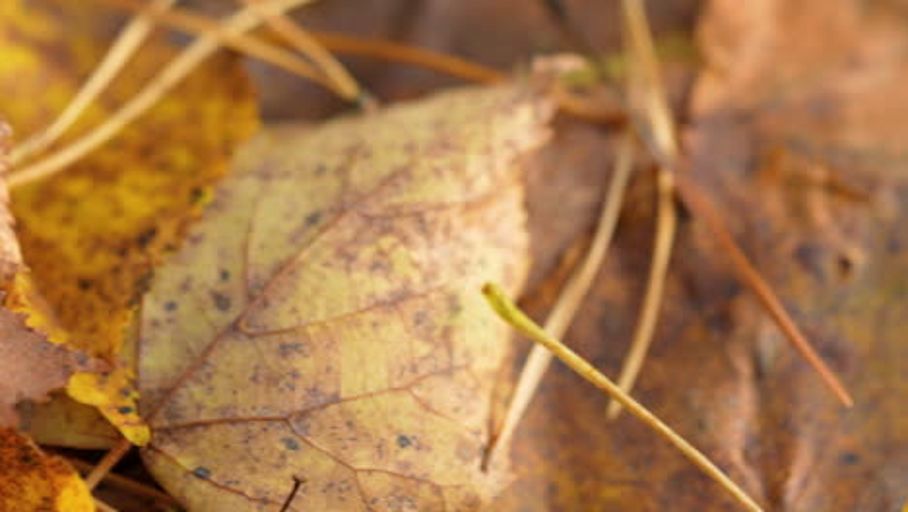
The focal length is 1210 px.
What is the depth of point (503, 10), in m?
0.12
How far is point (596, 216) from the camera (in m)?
0.10
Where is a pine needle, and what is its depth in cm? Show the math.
Pixel: (569, 301)
Opposite edges: (487, 464), (631, 138)
Size in the image = √((631 − 487)² + (464 − 138)²) = 356 px
True size ≈ 2.8 cm
Depth = focal length × true size ÷ size in the image = 1210 × 2.8 ÷ 356 = 9.5 cm
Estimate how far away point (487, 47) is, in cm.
11.9
